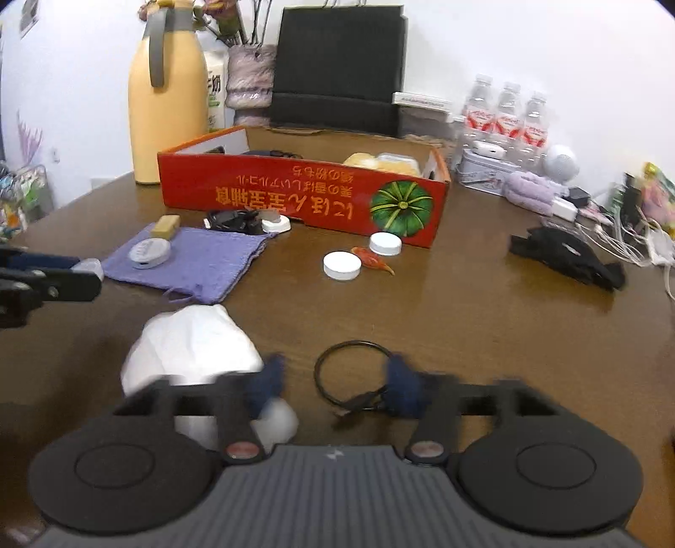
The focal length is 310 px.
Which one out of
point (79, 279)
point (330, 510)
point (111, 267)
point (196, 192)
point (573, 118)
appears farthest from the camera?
point (573, 118)

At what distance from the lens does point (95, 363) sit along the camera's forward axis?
154mm

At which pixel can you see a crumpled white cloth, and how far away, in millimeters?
[190, 342], 165 millimeters

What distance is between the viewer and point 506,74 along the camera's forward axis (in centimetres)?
47.6

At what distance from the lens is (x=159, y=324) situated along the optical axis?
0.567 feet

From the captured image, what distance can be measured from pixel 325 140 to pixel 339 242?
0.263 m

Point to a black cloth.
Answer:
(565, 257)

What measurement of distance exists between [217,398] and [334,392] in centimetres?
9.7

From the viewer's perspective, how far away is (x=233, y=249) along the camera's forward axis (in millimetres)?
260

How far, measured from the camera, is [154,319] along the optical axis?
7.66 inches

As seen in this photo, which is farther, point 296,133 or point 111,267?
point 296,133

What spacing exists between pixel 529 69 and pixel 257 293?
0.679m

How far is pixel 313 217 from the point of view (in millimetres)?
313

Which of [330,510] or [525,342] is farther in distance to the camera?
[525,342]

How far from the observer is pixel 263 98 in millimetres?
564

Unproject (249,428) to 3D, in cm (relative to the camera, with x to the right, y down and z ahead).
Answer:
(-2.0, 3.3, 6.4)

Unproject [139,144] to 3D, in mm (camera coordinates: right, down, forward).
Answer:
(-309, -217, 386)

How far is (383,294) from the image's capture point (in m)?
0.239

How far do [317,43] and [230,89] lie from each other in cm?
20.8
